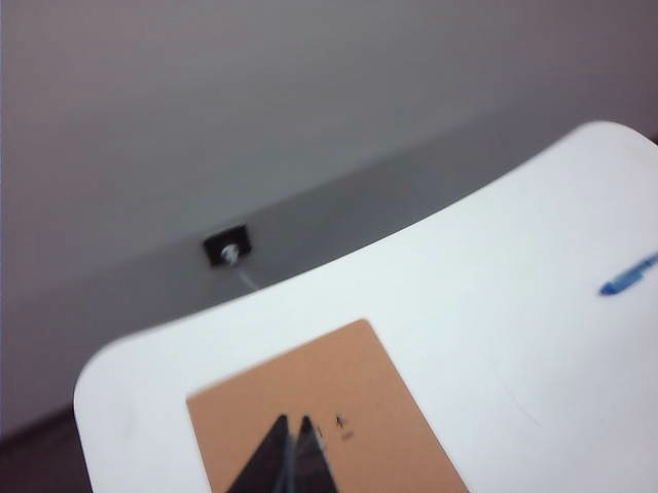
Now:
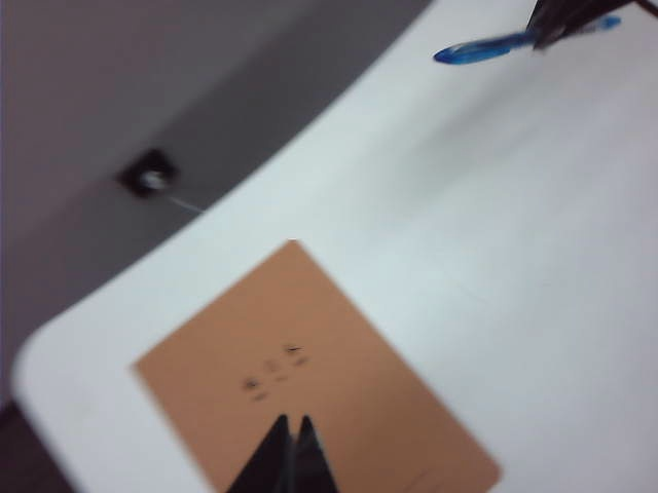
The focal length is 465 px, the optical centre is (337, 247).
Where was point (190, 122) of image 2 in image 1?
[279, 212]
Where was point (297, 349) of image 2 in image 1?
[345, 421]
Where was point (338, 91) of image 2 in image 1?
[410, 221]
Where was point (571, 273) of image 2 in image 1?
[628, 418]
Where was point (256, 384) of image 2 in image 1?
hidden
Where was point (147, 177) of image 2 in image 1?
[229, 249]
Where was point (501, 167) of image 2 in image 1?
[569, 304]
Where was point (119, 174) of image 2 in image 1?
[208, 238]
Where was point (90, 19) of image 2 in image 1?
[235, 111]
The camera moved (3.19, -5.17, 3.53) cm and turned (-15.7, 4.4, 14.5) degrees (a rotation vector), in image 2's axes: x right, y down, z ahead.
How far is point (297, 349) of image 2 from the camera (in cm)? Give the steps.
In image 1: (345, 421)
Lens distortion: small
Corrected for the turn = (345, 421) rotated by (15.7, -4.4, -14.5) degrees = (335, 285)
Parallax in y = 285 - 349 = -64 px
Pixels from centre = 285 - 247 = 38 px
Depth = (focal length * move down - pixels from centre * move ahead) / parallax = (465 * (-5.17) - 38 * 3.53) / (-64) = (-2404.05 - 134.14) / (-64) = -2538.19 / (-64) = 39.7 cm
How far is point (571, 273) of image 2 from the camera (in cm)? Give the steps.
In image 1: (628, 418)
Lens distortion: small
Corrected for the turn = (628, 418) rotated by (15.7, -4.4, -14.5) degrees = (586, 214)
Parallax in y = 214 - 273 = -59 px
Pixels from centre = 214 - 247 = -33 px
Depth = (focal length * move down - pixels from centre * move ahead) / parallax = (465 * (-5.17) - (-33) * 3.53) / (-59) = (-2404.05 - (-116.49)) / (-59) = -2287.56 / (-59) = 38.8 cm
